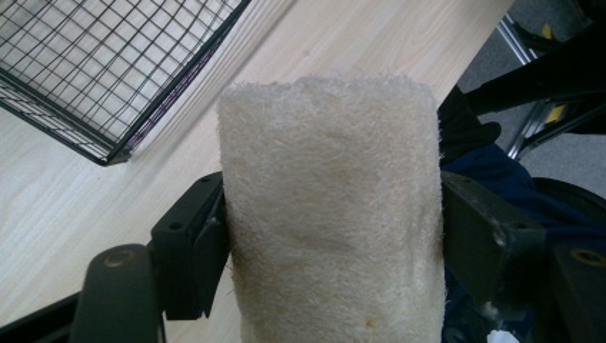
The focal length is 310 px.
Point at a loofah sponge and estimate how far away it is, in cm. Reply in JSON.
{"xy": [330, 155], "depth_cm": 7.0}
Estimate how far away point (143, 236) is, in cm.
25.3
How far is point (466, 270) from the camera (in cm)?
7.8
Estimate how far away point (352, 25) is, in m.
0.306
